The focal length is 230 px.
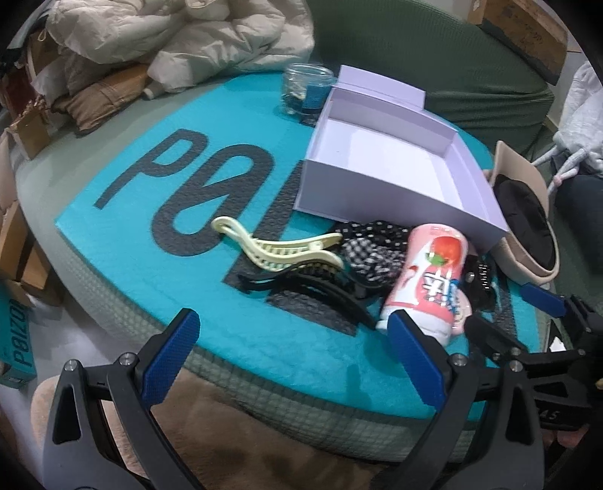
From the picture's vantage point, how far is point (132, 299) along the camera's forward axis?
6.62 inches

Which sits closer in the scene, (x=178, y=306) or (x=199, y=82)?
(x=178, y=306)

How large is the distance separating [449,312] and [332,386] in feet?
0.330

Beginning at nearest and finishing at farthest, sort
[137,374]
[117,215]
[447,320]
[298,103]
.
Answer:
[137,374] < [447,320] < [117,215] < [298,103]

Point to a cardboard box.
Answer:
(524, 34)

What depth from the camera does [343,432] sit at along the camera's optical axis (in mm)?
137

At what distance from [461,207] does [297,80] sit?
31.4 centimetres

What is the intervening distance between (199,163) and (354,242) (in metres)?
0.218

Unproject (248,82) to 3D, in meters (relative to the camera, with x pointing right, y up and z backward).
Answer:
(-0.108, 0.378, -0.446)

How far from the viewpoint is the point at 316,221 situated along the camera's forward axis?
0.781 ft

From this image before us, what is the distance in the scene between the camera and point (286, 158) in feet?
0.960

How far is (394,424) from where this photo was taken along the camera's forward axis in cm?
13.3

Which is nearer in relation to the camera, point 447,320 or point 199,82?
point 447,320

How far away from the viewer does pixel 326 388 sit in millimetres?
149

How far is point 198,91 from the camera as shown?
422 millimetres

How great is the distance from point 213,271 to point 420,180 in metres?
0.298

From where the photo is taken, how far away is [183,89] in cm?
41.5

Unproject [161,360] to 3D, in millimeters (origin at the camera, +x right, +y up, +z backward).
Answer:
(-51, -45, -71)
